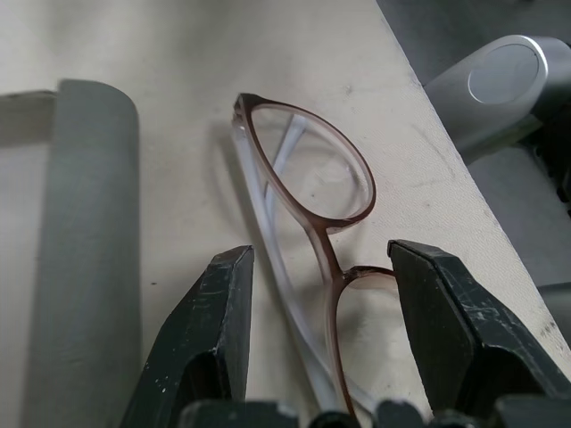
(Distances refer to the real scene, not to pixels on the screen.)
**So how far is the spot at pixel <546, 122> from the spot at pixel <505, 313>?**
About 29.1 cm apart.

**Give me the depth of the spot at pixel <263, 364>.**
10.7 cm or so.

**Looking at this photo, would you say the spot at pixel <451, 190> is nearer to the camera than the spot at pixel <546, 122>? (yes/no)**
Yes

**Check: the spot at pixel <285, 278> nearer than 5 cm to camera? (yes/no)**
No

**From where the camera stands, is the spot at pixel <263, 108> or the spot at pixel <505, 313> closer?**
The spot at pixel <505, 313> is in front.

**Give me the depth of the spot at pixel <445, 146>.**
Roughly 13.7 cm.

